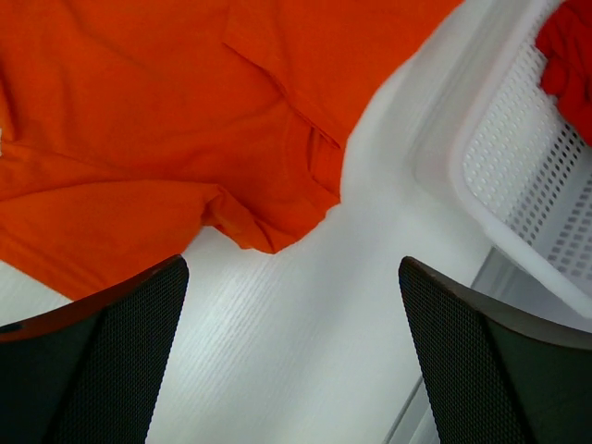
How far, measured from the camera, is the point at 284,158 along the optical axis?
1.055ft

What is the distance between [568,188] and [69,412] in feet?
1.674

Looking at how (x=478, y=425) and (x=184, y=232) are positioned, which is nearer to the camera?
(x=478, y=425)

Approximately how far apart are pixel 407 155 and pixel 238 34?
0.195 meters

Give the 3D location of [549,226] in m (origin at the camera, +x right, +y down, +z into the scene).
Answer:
(0.293, 0.005, 0.416)

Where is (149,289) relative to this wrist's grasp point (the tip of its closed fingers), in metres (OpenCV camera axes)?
(-0.043, 0.003, -0.037)

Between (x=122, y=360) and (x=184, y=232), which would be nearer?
(x=122, y=360)

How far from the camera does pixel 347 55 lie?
0.328 m

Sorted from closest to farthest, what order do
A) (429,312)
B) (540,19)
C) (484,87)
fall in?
(429,312)
(484,87)
(540,19)

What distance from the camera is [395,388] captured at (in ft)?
1.205

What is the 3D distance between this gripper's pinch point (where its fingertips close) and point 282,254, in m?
0.185

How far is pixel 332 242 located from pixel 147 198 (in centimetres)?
16.8

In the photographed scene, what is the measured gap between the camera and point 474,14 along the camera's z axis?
386 mm

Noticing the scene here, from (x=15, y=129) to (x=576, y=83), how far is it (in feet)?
1.730

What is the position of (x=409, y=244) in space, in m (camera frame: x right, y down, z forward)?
(0.114, 0.023, 0.368)

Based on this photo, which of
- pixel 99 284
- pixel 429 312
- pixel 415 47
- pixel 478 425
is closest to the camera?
pixel 478 425

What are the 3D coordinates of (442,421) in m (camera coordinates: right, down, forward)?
(0.043, 0.060, 0.107)

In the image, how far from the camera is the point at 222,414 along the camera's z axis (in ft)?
1.057

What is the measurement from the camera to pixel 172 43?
0.301 m

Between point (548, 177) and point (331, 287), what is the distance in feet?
0.951

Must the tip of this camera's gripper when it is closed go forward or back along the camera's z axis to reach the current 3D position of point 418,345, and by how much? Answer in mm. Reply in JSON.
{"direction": "back", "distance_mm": 21}

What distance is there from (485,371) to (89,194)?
292 mm

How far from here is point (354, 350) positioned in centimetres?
35.4

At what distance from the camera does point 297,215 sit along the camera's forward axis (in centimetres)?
32.2

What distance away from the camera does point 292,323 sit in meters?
0.337

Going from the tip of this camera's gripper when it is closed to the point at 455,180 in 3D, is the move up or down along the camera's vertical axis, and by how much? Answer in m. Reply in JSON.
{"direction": "up", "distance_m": 0.047}

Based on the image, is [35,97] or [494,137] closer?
[35,97]
